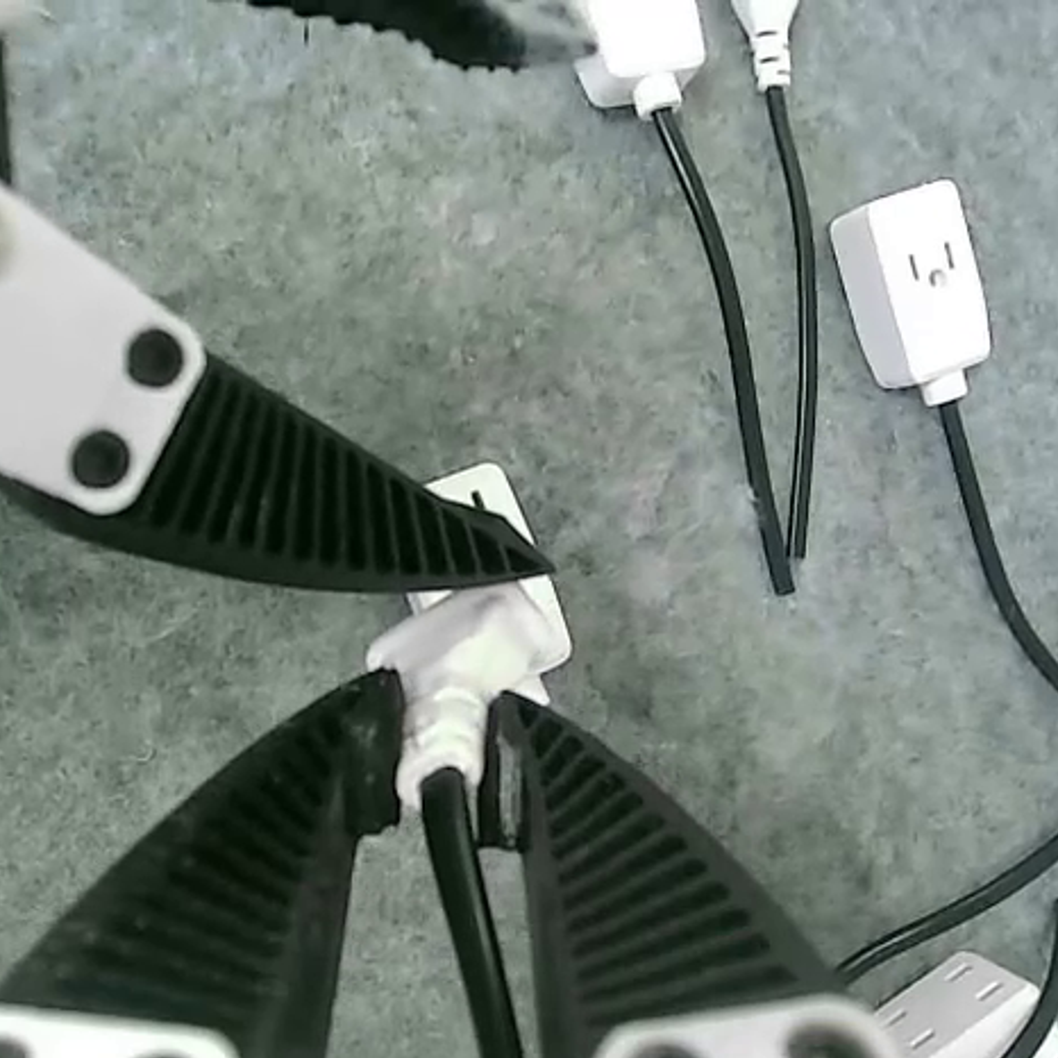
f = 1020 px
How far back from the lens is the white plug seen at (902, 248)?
roughly 26.8 cm

